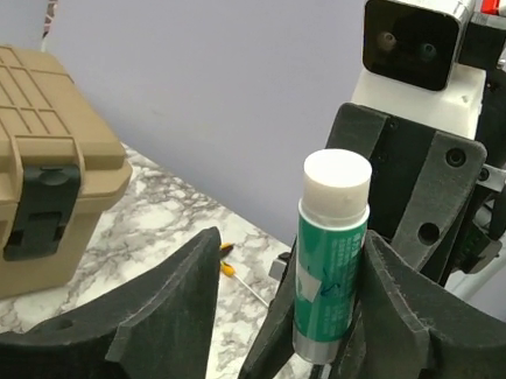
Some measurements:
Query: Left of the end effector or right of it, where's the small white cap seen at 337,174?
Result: right
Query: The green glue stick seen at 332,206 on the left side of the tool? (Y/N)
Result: N
